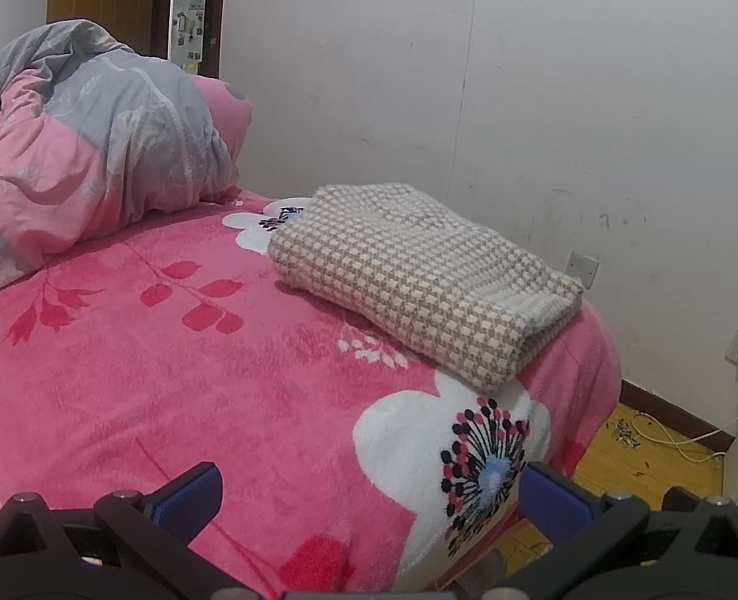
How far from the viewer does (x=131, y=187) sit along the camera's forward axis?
0.624 meters

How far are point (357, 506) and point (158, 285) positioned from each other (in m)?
0.388

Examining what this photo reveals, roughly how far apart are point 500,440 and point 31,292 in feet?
1.910

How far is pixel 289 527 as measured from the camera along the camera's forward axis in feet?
0.791

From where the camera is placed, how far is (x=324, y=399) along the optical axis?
35.1cm

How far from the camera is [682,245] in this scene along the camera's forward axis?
0.984 meters

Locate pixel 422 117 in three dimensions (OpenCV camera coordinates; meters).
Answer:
(0.166, -0.577, 1.360)

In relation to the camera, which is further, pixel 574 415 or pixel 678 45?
pixel 678 45

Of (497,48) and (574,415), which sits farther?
(497,48)

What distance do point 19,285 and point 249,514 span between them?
1.638ft

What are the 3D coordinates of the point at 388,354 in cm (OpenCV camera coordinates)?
(1.8, 4.9, 41.5)

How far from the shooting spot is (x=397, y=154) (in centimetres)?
145.9

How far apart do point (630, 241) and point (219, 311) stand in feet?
3.493

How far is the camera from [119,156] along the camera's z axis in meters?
0.583

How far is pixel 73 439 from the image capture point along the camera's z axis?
0.279m

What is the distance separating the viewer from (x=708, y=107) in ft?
2.717

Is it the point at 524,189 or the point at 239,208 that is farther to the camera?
the point at 524,189

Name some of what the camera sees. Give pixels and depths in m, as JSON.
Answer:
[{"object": "pink flowered bed", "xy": [121, 381], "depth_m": 0.351}]
